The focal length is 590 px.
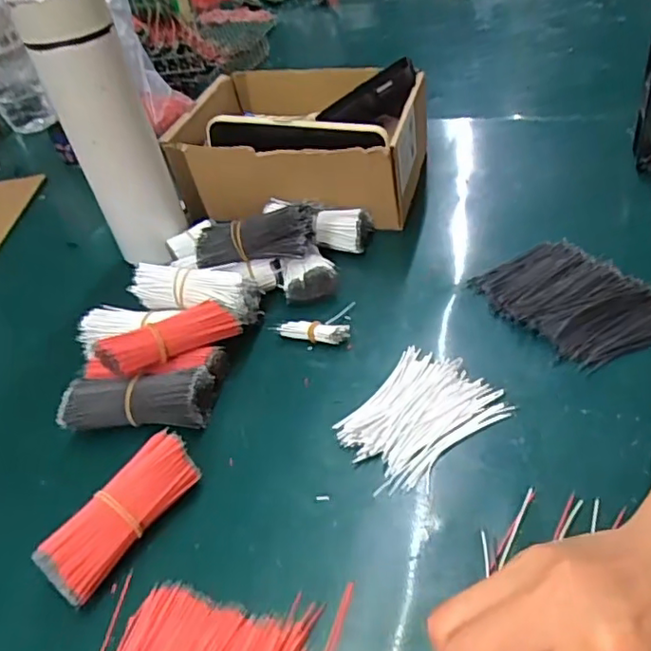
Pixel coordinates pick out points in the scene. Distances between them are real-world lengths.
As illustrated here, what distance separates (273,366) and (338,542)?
143mm

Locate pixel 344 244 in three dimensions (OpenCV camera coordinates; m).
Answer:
(0.017, -0.069, 0.503)

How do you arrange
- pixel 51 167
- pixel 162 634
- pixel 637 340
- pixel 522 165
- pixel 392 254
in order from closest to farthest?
pixel 162 634 < pixel 637 340 < pixel 392 254 < pixel 522 165 < pixel 51 167

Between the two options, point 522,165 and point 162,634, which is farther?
point 522,165

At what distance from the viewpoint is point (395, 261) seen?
0.50 meters

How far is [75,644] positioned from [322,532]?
13.0 centimetres

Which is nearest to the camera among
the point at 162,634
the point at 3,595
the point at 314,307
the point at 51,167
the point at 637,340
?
the point at 162,634

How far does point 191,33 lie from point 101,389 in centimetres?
64.1

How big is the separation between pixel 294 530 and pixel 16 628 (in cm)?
14.6

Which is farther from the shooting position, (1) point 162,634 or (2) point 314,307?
(2) point 314,307

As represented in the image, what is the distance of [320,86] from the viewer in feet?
1.92

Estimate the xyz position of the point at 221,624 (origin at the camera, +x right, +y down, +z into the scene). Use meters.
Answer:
(-0.050, 0.145, 0.297)

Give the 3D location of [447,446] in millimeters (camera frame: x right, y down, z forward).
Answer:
(73, 73, 355)

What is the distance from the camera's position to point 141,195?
0.49 metres

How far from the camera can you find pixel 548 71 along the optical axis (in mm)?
757

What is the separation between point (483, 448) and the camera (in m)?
0.35

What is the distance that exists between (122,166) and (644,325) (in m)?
0.40

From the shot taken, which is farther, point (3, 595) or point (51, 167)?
point (51, 167)

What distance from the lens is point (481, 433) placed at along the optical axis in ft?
1.18

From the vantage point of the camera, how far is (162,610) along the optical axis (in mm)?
308

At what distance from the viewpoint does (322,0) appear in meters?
1.09

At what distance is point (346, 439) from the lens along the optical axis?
14.52 inches

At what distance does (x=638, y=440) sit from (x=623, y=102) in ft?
1.52
